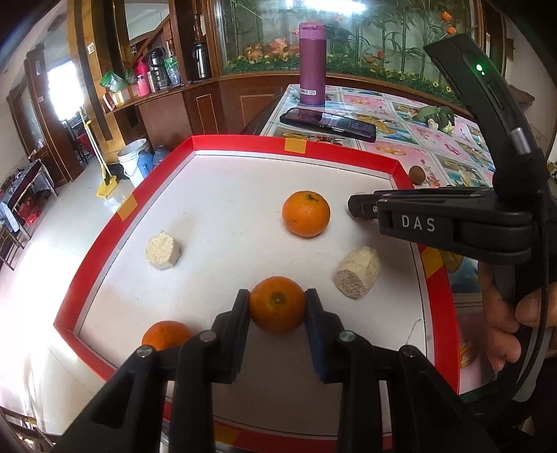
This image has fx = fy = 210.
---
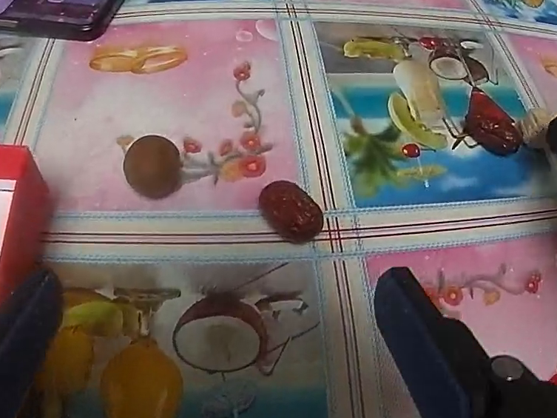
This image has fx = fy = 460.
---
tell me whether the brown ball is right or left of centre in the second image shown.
left
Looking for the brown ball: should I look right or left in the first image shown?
right
